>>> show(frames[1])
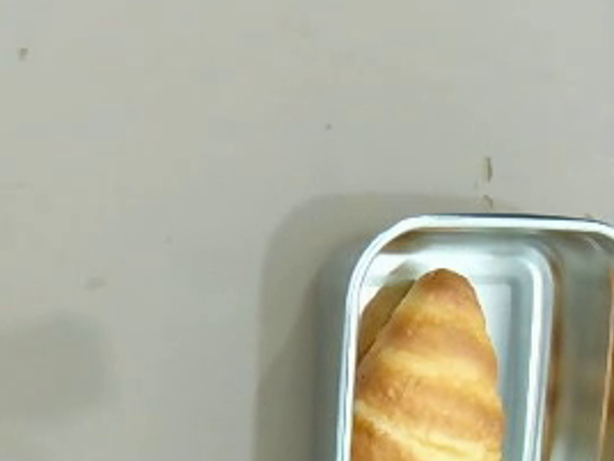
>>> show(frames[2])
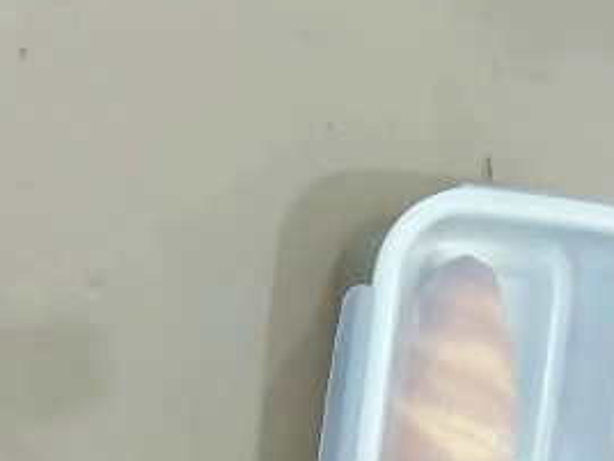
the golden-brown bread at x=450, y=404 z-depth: 29.0 cm
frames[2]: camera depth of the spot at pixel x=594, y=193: 36.1 cm
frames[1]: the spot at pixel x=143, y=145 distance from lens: 29.6 cm
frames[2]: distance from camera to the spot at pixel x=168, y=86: 29.8 cm
